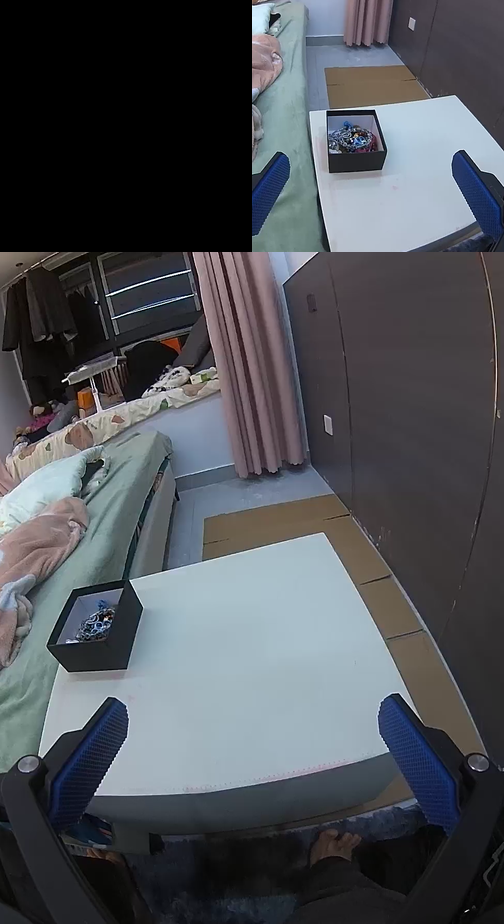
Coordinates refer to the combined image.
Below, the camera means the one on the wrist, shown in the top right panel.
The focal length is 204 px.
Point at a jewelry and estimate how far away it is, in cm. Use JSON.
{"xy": [351, 139], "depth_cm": 40.5}
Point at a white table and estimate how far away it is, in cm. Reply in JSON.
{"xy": [403, 202], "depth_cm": 33.0}
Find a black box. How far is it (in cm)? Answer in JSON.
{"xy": [356, 160], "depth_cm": 35.4}
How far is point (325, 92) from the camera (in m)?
1.334
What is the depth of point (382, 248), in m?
0.255
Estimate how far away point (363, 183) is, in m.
0.358
